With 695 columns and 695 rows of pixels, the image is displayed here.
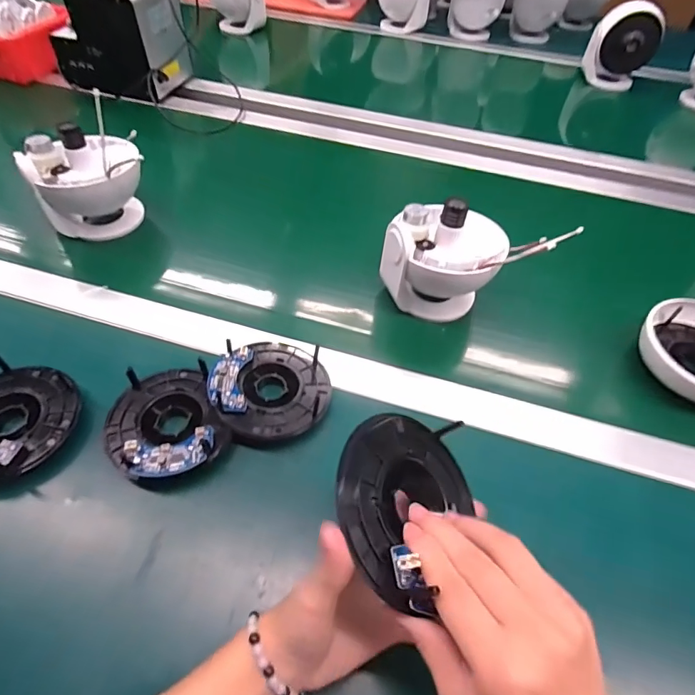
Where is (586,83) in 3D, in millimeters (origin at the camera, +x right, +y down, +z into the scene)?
(485, -538, 914)

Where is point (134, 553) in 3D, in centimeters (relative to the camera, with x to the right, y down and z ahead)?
(-15.1, 14.6, 31.9)

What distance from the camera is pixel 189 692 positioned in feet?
0.765

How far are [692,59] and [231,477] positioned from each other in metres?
1.091

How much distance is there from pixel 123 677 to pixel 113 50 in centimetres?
81.6

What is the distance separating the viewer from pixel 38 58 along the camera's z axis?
0.763 meters

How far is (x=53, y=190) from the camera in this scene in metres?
0.480

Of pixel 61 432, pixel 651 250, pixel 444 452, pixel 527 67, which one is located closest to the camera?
pixel 444 452

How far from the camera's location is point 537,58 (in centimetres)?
109.7

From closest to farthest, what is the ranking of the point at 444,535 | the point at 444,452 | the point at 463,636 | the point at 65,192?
the point at 463,636, the point at 444,535, the point at 444,452, the point at 65,192

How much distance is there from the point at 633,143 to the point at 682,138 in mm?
85

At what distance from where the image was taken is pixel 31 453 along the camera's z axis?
1.130ft

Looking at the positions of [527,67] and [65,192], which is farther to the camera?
[527,67]

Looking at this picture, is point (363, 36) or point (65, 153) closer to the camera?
point (65, 153)

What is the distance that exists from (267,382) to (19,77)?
0.769 metres

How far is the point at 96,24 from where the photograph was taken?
2.209 feet

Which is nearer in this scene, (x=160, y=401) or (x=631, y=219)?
(x=160, y=401)

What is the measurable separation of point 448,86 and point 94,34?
83.4 cm

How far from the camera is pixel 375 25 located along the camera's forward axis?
1.131 metres

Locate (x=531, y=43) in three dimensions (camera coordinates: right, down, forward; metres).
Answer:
(0.440, -0.724, 1.071)

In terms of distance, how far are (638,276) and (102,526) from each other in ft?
3.623

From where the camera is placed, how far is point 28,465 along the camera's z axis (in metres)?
0.341

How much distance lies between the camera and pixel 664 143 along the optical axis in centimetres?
94.5
